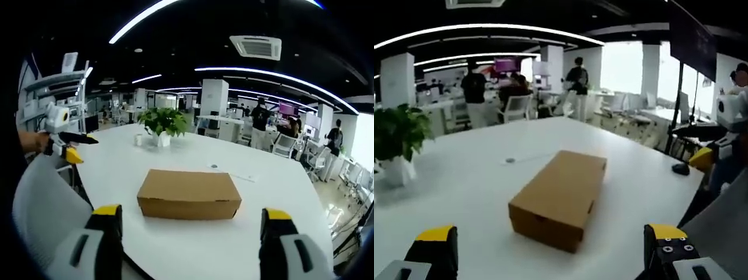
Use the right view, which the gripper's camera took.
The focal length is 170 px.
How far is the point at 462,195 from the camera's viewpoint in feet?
1.43

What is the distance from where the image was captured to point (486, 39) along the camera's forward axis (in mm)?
4900

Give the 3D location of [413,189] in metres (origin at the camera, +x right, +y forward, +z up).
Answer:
(-0.527, 0.416, -0.165)

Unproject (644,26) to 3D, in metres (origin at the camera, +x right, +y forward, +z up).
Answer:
(2.164, 3.256, 2.950)

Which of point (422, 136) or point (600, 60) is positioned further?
point (600, 60)

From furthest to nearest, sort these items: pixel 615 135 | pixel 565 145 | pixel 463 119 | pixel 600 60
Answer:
pixel 600 60 → pixel 463 119 → pixel 615 135 → pixel 565 145

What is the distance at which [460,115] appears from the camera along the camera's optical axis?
110.04 inches

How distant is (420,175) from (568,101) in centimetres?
308.0

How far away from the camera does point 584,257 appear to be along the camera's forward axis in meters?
0.28

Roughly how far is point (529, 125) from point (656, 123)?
76.58 inches

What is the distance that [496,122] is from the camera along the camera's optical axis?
118.39 inches

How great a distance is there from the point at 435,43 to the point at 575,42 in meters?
5.11

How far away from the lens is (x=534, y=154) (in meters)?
0.73

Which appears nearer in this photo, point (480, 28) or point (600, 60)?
point (480, 28)

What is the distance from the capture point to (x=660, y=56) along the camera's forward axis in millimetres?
3894

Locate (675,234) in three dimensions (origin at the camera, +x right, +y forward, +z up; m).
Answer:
(0.075, 0.078, -0.058)

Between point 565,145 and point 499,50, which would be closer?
point 565,145

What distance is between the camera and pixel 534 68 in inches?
147.93

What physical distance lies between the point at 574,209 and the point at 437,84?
6.79 meters

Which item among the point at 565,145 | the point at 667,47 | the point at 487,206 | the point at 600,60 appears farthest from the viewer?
the point at 600,60

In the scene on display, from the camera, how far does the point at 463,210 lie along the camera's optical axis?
37.7 centimetres

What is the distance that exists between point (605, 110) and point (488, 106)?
303.0 centimetres

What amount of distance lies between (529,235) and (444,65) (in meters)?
7.30
